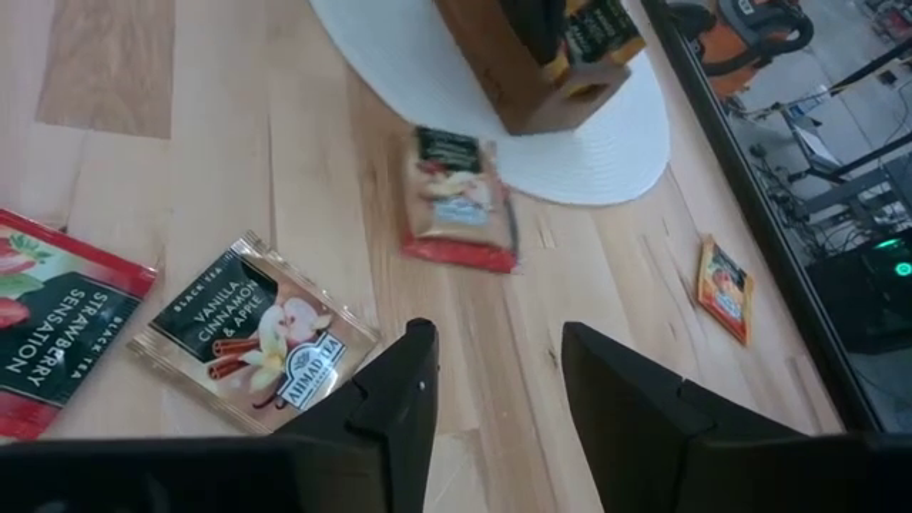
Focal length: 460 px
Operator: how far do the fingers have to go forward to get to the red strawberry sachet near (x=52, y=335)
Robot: About 4.0 centimetres, forward only.
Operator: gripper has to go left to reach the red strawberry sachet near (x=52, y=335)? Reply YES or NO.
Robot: YES.
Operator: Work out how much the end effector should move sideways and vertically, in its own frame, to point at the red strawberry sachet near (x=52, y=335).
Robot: Move the gripper 14.8 centimetres left and 2.3 centimetres down.
